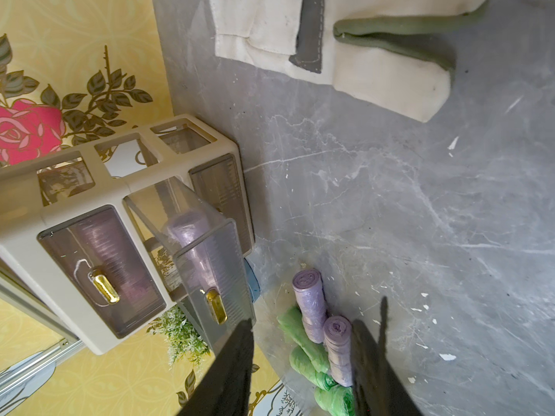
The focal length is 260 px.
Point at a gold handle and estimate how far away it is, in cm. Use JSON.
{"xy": [103, 285], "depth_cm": 31.0}
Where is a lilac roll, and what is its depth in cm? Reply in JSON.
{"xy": [305, 282], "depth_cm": 33.1}
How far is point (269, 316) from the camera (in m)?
0.59
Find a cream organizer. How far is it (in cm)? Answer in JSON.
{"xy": [116, 221], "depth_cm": 29.7}
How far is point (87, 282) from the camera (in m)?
0.30
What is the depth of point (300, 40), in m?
0.20
